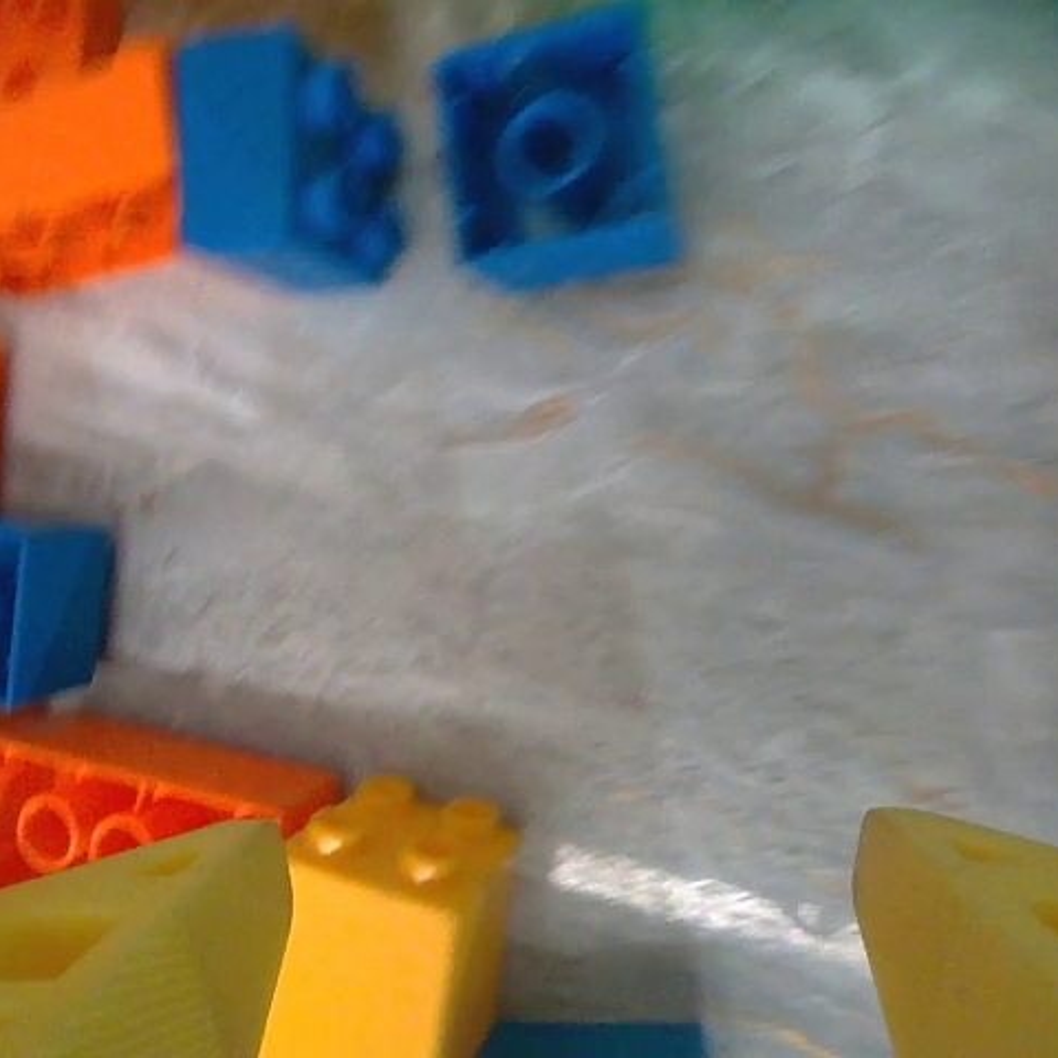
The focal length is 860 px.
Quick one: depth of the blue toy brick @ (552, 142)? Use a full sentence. The camera sees the blue toy brick @ (552, 142) at a depth of 12.6 cm.
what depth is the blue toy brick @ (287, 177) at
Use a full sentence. As far as I can tell, the blue toy brick @ (287, 177) is 12.4 cm from the camera.
